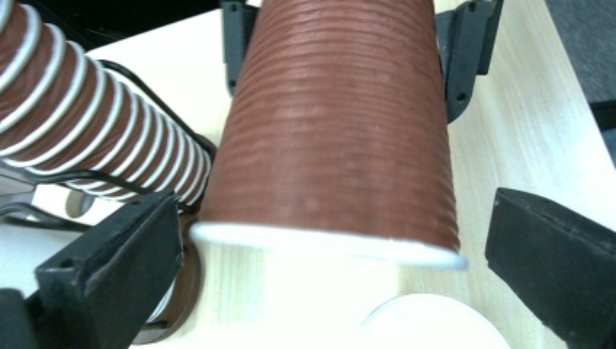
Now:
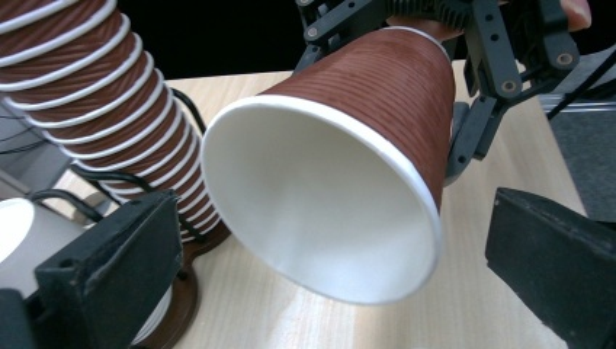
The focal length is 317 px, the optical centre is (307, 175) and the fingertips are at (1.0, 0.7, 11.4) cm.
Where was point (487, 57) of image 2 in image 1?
out of view
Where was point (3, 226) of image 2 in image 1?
out of view
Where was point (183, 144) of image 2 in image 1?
[135, 121]
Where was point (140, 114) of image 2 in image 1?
[69, 104]
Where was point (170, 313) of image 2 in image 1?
[177, 288]
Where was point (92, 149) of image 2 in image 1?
[34, 153]
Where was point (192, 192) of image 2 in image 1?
[163, 169]
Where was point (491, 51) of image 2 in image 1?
out of view
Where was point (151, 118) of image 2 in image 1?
[85, 104]
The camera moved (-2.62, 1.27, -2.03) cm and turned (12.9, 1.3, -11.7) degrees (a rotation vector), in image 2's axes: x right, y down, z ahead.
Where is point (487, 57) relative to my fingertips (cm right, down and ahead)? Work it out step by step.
Match in image 1: out of view, so can't triangulate
Estimated depth ≈ 13.0 cm
Right of the camera = (x − centre x) × depth / focal length = (487 − 307) × 13.0 / 317 = 7.4 cm
Down from the camera = (y − centre y) × depth / focal length = (57 − 175) × 13.0 / 317 = -4.8 cm
From the fingertips = (right, down, depth) − fingertips = (7.4, -4.8, 13.0) − (1.0, 0.7, 11.4) = (6.4, -5.5, 1.6) cm
Between the fingers? no
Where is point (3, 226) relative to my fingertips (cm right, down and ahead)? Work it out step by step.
Match in image 1: out of view, so can't triangulate
Estimated depth ≈ 18.2 cm
Right of the camera ≈ -17.7 cm
Down from the camera ≈ 3.0 cm
From the fingertips = (right, down, depth) − fingertips = (-17.7, 3.0, 18.2) − (1.0, 0.7, 11.4) = (-18.7, 2.3, 6.8) cm
Between the fingers? no
